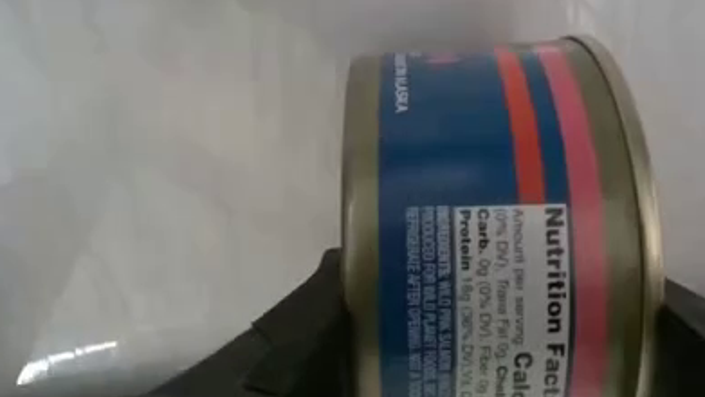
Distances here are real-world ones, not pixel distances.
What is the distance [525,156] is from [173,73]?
3.89 inches

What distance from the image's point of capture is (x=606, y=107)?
3.37 inches

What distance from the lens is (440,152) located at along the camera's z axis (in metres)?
0.085

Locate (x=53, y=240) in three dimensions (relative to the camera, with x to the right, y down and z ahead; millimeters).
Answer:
(-84, 12, 178)

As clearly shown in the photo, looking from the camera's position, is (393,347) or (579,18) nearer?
(393,347)

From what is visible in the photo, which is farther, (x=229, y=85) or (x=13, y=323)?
(x=13, y=323)

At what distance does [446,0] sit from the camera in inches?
5.45

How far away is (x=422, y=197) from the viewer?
83 millimetres

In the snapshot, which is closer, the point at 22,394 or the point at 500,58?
the point at 500,58

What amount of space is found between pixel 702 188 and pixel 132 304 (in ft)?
0.597

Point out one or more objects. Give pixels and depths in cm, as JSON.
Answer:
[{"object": "blue-and-red-labelled tin", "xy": [496, 212], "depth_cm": 8.1}]

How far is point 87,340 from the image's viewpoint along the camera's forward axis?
20.0 centimetres

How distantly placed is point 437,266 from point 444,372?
16 mm

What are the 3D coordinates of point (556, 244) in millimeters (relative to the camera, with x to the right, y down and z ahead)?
(29, 7, 79)

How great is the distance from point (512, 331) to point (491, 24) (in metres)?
0.088

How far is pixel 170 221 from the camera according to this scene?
0.174 metres

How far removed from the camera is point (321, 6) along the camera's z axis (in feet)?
0.458

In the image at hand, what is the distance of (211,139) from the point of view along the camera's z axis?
16.0cm
